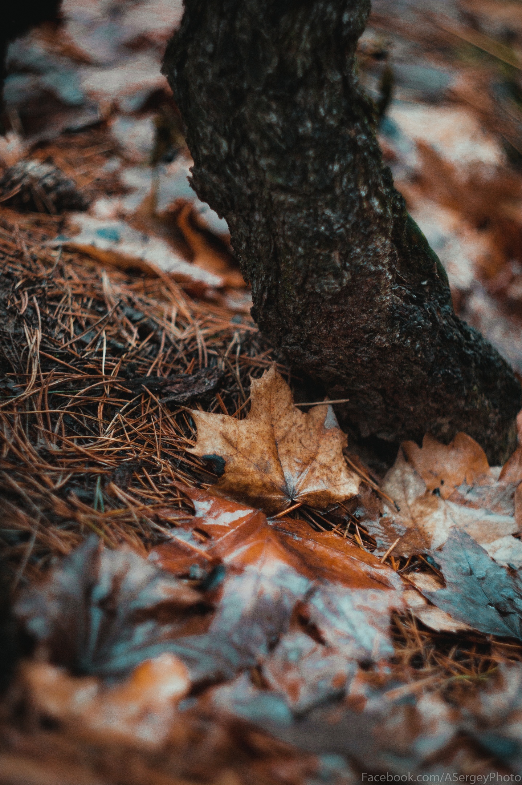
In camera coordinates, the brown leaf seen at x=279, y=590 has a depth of 220 mm.
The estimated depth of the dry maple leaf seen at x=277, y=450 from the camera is 300 mm.
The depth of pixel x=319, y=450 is 303 mm.
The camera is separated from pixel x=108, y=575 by 195 mm.
